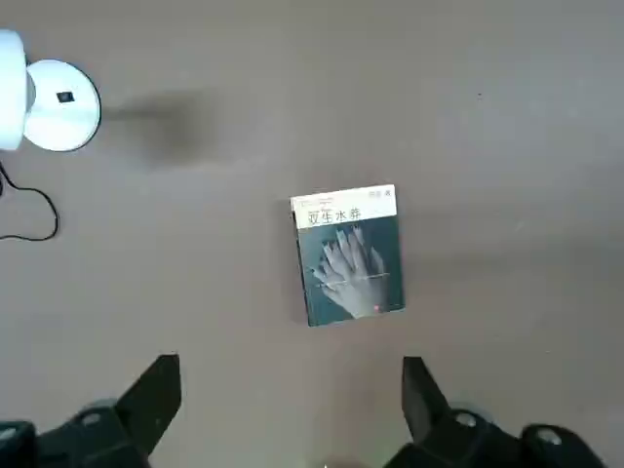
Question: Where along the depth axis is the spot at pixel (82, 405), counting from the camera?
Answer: 27.0 inches.

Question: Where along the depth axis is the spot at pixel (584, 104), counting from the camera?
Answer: 23.1 inches.

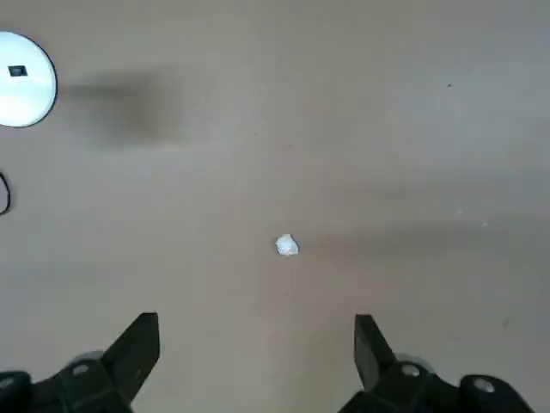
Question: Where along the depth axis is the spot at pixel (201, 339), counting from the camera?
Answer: 22.6 inches.

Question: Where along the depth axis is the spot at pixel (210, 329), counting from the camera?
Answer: 22.4 inches.

